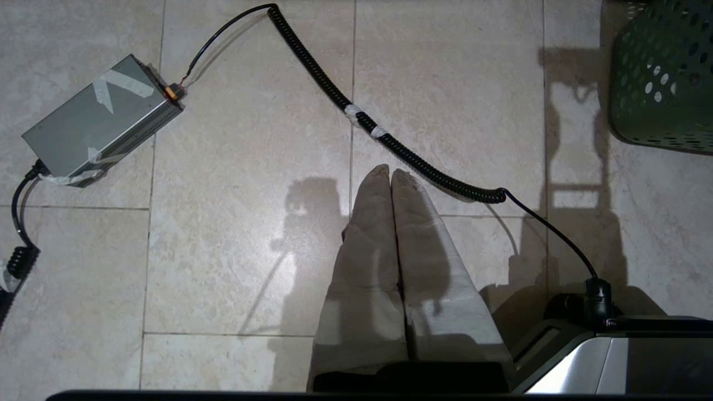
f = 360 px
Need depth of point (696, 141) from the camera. I'd estimate 542 millimetres.
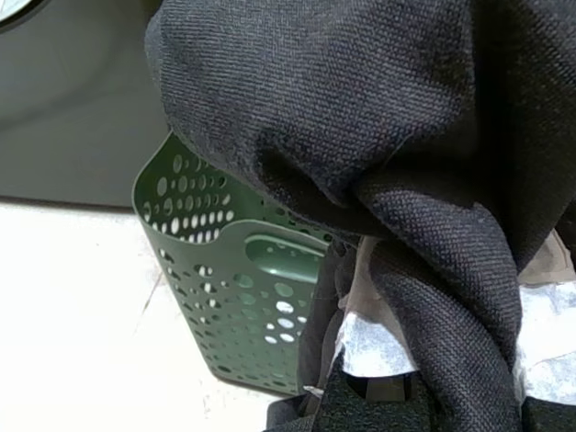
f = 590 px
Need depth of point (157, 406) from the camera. I'd estimate 774 millimetres.
